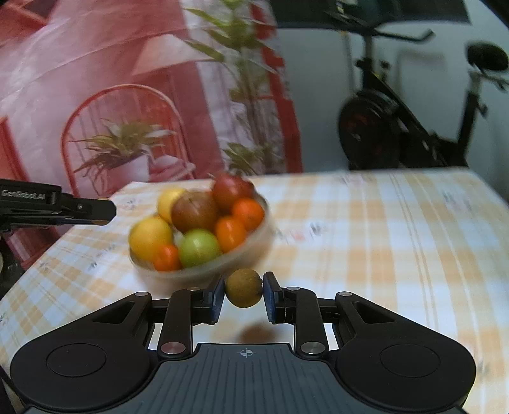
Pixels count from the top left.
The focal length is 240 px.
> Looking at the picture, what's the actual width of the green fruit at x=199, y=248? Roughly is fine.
4 centimetres
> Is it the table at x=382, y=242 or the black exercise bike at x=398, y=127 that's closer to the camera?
the table
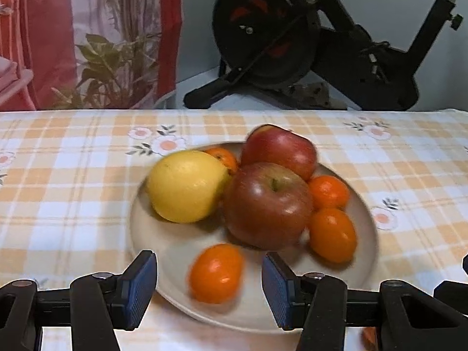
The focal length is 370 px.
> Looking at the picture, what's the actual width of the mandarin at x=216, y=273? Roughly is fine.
3 centimetres
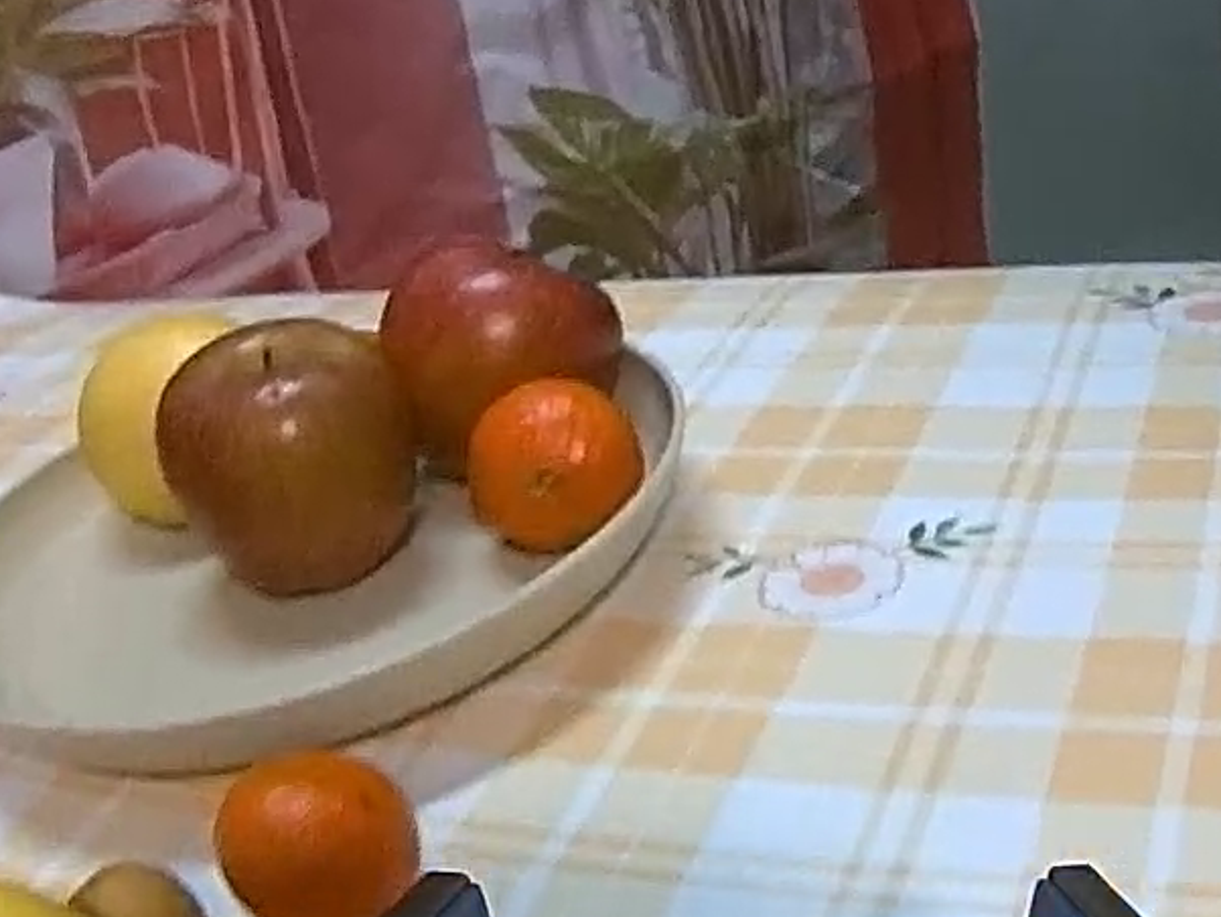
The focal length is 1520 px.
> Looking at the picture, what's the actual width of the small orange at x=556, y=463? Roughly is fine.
4 centimetres
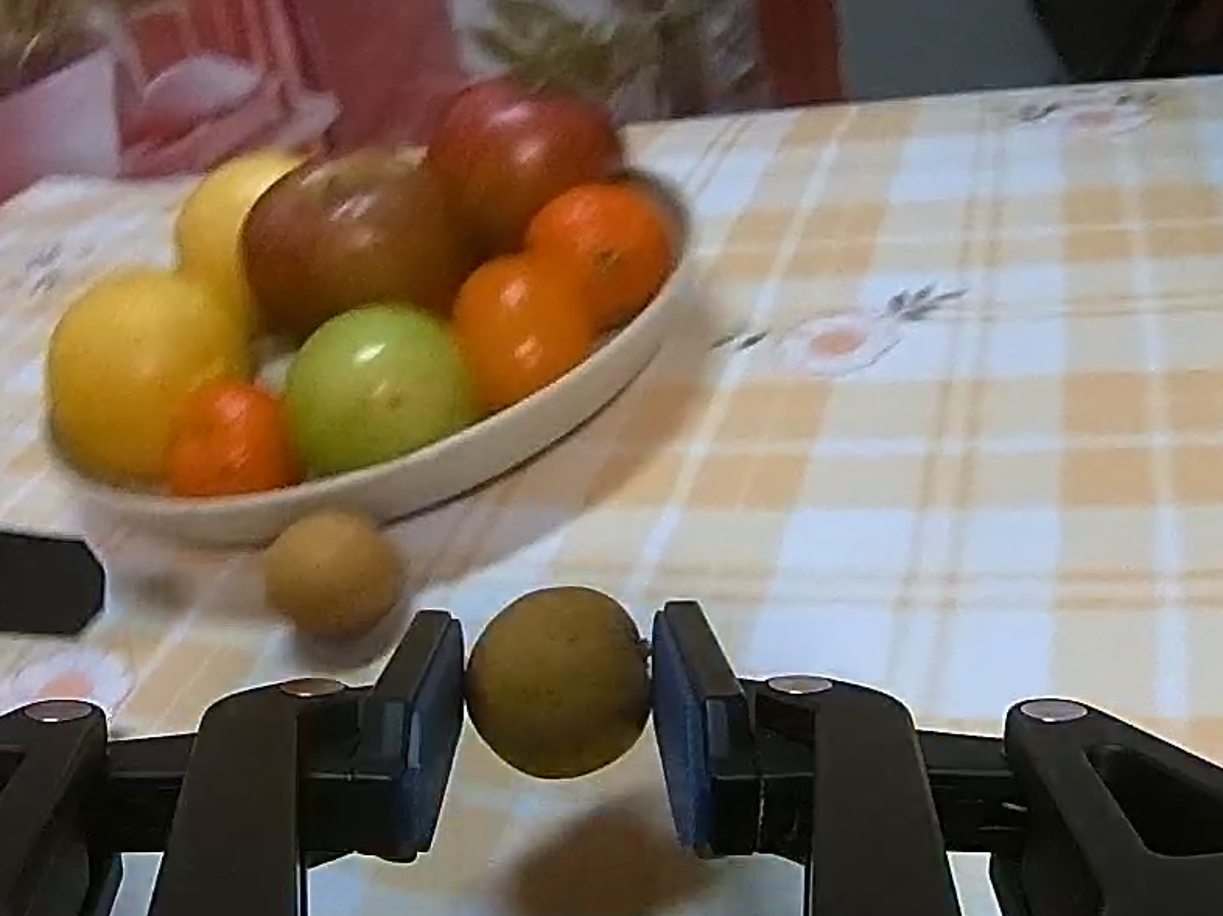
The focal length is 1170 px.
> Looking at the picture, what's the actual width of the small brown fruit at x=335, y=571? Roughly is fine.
3 centimetres
